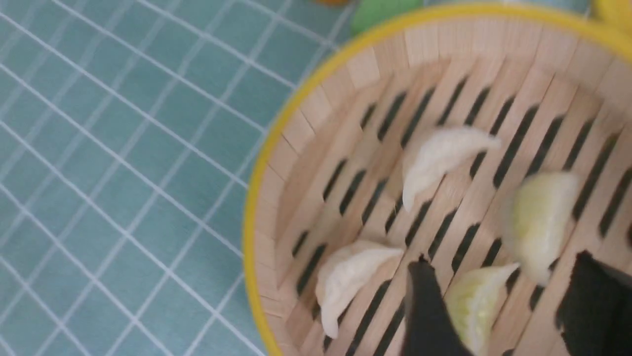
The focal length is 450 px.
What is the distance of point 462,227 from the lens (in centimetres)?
26.7

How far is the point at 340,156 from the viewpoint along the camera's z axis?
0.295 meters

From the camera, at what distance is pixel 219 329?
0.314 m

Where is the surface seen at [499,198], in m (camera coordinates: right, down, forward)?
(0.103, 0.007, 0.267)

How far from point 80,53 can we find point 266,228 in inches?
12.02

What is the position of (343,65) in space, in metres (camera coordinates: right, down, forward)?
(0.011, -0.075, 0.279)

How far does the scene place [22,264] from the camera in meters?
0.374

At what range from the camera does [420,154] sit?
0.272m

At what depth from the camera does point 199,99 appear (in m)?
0.382

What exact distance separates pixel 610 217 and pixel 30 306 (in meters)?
0.416

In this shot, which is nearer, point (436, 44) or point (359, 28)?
point (436, 44)

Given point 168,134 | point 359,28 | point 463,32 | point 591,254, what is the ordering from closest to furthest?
point 591,254 < point 463,32 < point 359,28 < point 168,134

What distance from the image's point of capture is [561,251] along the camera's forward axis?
25.0 cm

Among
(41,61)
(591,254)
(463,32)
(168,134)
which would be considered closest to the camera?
(591,254)

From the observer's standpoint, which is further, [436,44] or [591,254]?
[436,44]

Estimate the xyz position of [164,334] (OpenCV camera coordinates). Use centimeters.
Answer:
(-11.6, 10.6, 32.3)

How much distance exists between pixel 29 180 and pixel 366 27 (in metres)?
0.324

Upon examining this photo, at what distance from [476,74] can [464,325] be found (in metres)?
0.153

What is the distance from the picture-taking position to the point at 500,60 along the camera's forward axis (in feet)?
0.917

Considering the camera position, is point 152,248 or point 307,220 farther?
point 152,248

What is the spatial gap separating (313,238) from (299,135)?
0.217 feet

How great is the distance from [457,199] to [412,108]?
6.7 centimetres

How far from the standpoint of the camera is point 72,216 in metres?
0.377
